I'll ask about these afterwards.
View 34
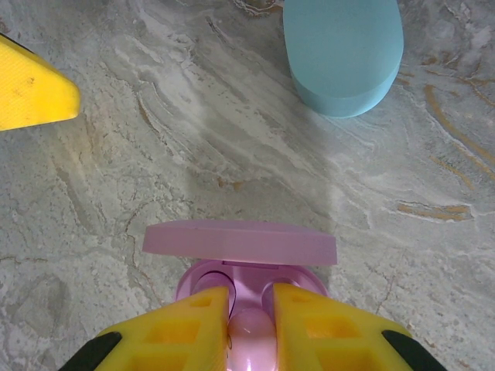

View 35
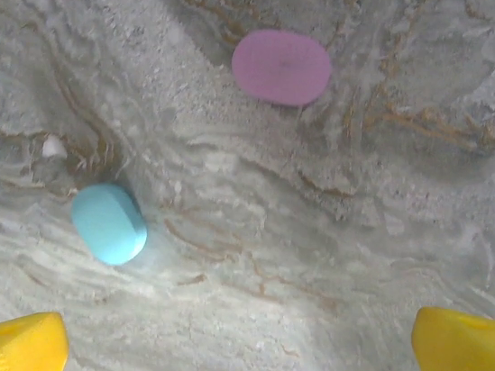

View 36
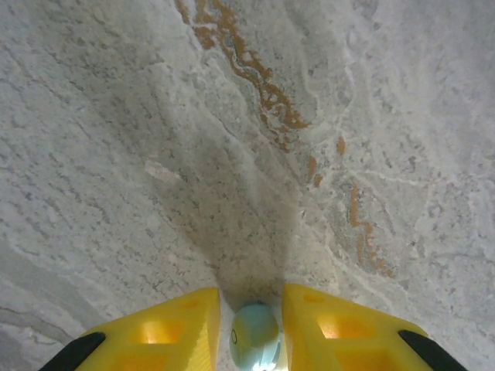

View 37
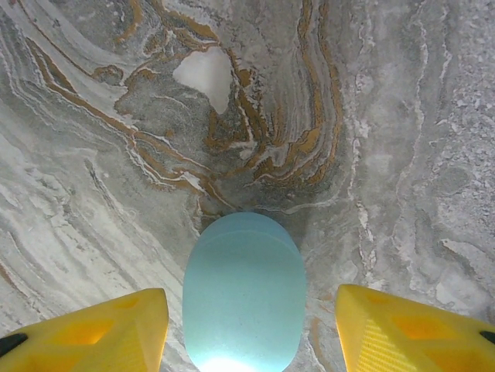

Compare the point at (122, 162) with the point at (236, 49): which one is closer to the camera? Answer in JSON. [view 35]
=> {"result": "point at (236, 49)"}
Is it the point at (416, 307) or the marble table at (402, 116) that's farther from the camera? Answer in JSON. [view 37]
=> {"result": "marble table at (402, 116)"}
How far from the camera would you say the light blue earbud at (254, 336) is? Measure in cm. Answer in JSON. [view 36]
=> {"result_cm": 9.0}
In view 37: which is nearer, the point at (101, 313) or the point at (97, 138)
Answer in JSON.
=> {"result": "point at (101, 313)"}
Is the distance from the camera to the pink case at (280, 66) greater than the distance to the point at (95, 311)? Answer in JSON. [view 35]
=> {"result": false}
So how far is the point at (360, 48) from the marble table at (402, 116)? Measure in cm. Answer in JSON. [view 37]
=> {"result_cm": 2.8}
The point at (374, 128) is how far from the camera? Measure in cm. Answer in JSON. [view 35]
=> {"result_cm": 23.1}
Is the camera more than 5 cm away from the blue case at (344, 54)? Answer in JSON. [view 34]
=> {"result": true}
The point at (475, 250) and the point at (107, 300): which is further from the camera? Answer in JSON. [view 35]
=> {"result": "point at (107, 300)"}
